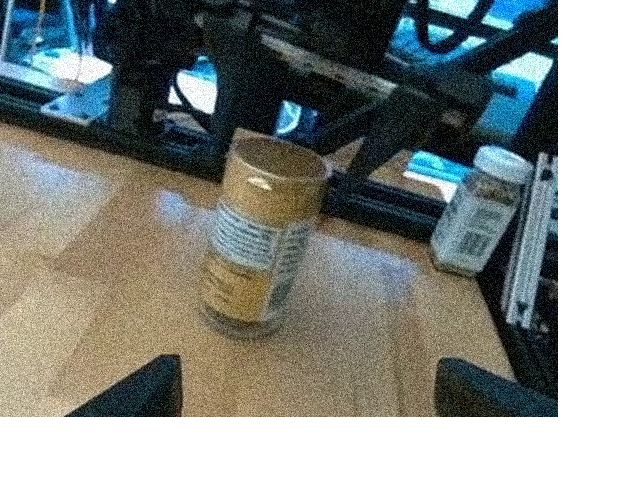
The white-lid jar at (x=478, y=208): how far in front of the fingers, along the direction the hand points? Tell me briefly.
Close to 347 millimetres.
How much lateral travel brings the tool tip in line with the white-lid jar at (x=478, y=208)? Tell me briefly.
Approximately 181 millimetres to the right.
